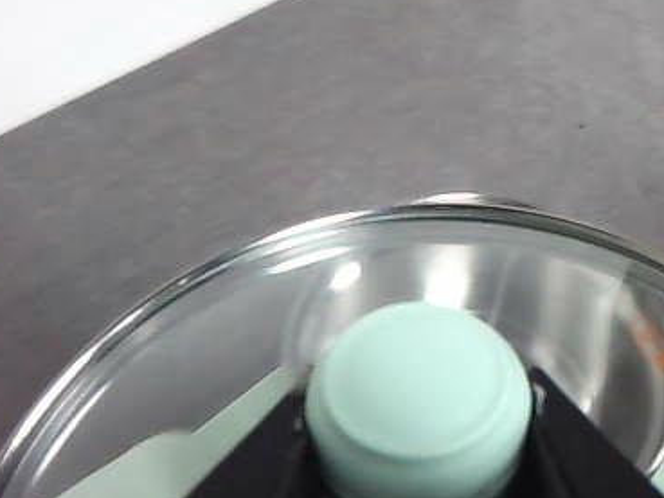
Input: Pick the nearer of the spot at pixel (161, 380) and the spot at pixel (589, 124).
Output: the spot at pixel (161, 380)
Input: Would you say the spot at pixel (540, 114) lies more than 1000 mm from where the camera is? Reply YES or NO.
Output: NO
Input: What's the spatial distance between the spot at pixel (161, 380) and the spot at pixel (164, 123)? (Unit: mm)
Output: 470 mm
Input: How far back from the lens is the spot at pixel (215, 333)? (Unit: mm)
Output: 171 mm
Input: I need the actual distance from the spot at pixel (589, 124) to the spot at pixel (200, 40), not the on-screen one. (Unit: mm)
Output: 321 mm
